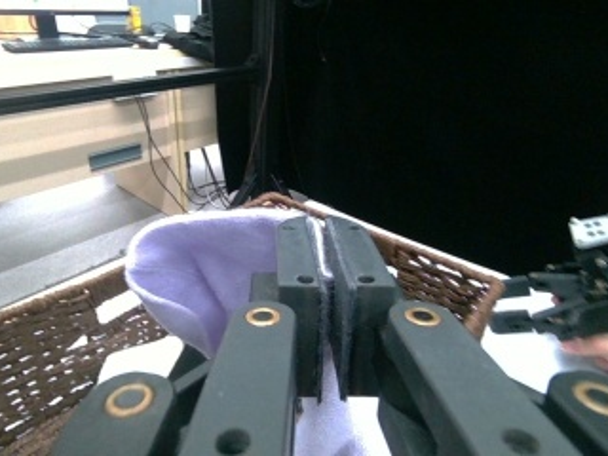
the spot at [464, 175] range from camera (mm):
1327
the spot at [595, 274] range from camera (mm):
398
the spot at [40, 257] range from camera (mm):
1579
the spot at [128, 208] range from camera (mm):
1993
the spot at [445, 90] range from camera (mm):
1276
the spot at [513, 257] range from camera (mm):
1312
